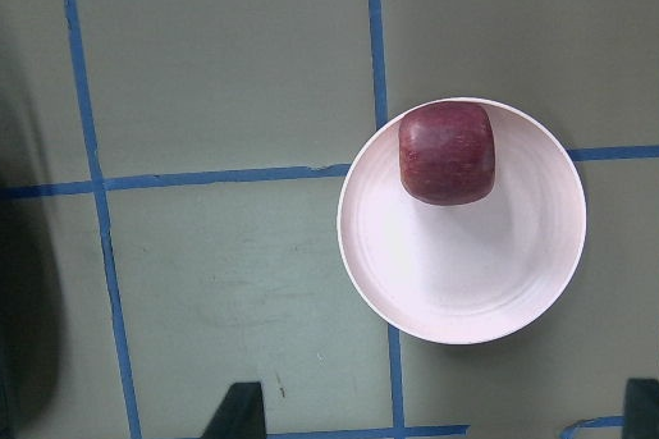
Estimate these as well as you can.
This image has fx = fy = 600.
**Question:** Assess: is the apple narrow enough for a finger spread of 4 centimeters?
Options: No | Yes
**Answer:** No

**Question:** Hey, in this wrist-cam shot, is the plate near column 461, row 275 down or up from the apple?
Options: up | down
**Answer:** down

